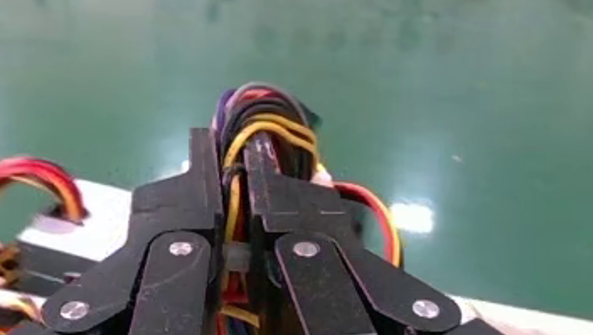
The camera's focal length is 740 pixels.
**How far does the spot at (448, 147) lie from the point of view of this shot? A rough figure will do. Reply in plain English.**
The estimated depth of the spot at (448, 147) from the camera is 9ft.

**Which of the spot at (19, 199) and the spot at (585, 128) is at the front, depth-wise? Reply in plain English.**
Of the spot at (19, 199) and the spot at (585, 128), the lower depth value goes to the spot at (19, 199).

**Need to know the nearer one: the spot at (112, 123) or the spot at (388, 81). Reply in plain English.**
Of the spot at (112, 123) and the spot at (388, 81), the one in front from the camera's view is the spot at (112, 123).

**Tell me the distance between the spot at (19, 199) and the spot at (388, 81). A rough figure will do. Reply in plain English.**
Taking depth into account, the spot at (19, 199) and the spot at (388, 81) are 6ft apart.

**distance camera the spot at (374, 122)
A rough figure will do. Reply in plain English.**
The depth at the spot at (374, 122) is 9ft.

